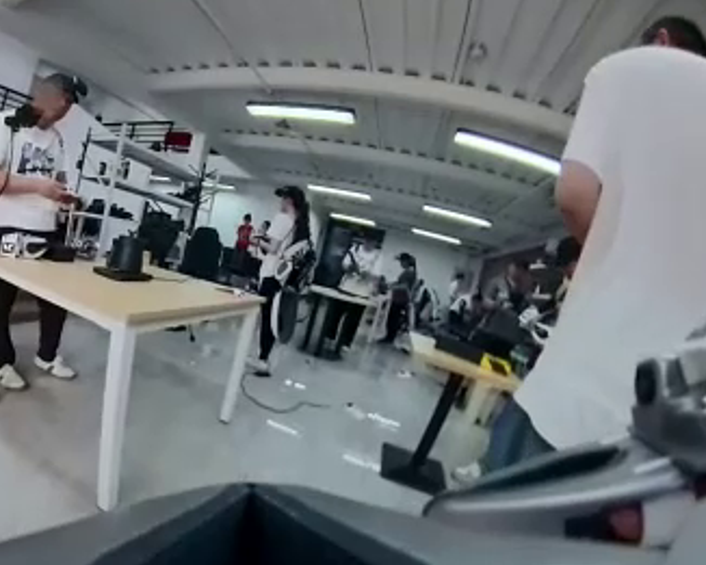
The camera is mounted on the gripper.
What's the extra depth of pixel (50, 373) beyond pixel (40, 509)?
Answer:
Along the optical axis, pixel (50, 373) is offset behind pixel (40, 509) by 0.71 m.
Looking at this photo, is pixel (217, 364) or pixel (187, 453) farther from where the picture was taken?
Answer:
Of pixel (217, 364) and pixel (187, 453), the one farther from the camera is pixel (217, 364).
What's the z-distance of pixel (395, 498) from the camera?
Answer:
Pixel (395, 498) sits 1.43 m from the camera.
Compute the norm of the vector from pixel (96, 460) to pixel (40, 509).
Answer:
The distance from pixel (96, 460) to pixel (40, 509) is 0.34 m.
